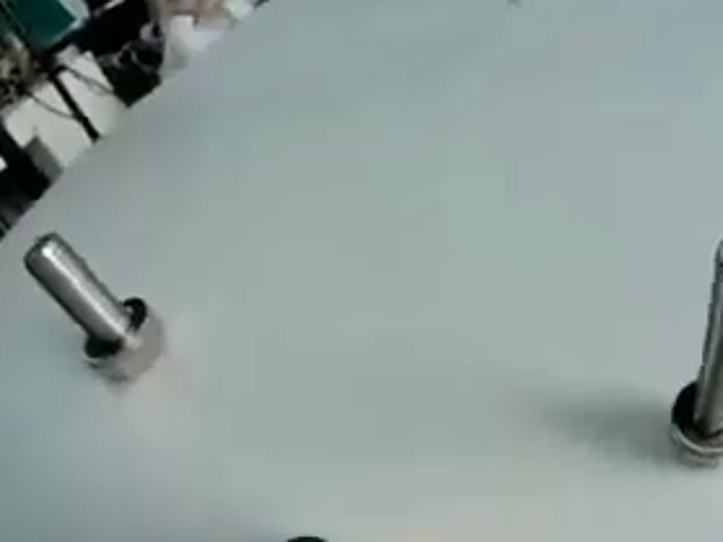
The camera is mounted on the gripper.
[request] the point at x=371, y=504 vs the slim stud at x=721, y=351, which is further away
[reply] point at x=371, y=504
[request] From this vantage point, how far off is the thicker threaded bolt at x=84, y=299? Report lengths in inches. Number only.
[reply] 7.7
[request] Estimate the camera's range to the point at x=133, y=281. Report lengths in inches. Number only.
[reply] 10.8
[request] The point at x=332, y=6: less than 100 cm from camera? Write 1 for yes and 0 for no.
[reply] 1
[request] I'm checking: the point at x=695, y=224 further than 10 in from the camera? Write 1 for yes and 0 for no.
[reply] 0
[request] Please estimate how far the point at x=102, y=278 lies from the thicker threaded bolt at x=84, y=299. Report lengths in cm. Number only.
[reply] 10.8
